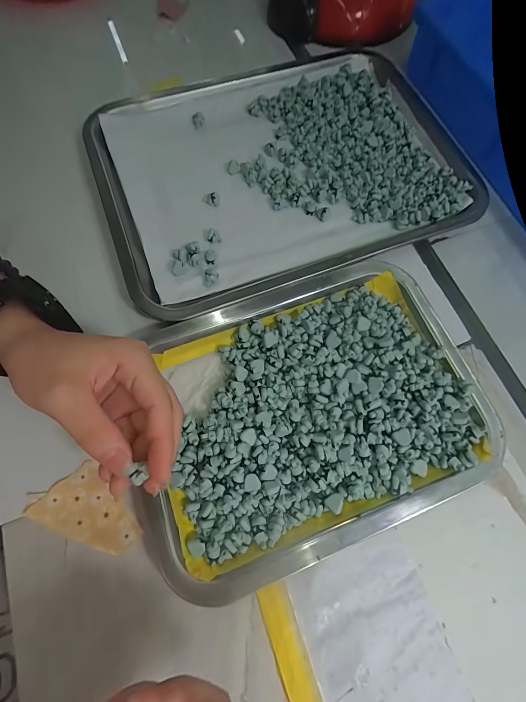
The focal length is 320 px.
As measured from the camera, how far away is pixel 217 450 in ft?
0.744

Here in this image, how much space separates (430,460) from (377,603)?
0.336ft

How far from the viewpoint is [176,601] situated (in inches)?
8.31

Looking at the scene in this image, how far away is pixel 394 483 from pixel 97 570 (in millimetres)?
219

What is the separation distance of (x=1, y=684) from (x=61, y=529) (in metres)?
0.131

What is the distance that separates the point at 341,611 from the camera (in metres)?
0.211

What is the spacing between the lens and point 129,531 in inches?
8.82

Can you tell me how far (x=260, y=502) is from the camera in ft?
0.739

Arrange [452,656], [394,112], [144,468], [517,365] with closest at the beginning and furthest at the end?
[144,468] < [452,656] < [517,365] < [394,112]

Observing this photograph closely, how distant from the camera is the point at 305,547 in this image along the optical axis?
0.210 meters

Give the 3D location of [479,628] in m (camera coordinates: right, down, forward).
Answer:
(0.143, 0.183, 0.210)

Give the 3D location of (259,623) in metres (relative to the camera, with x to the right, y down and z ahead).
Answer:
(-0.002, 0.180, 0.210)

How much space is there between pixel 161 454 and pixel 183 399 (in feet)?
0.298

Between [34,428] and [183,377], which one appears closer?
[183,377]

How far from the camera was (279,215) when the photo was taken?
0.314m

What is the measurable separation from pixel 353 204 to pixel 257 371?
0.666 ft

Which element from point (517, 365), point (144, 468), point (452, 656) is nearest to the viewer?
point (144, 468)

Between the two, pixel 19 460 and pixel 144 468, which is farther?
pixel 19 460

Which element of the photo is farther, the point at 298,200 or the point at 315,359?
the point at 298,200

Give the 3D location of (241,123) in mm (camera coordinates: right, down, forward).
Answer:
(-25, -267, 373)

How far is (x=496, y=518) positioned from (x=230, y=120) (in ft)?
1.523

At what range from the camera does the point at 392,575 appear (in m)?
0.218

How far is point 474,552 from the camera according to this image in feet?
0.734
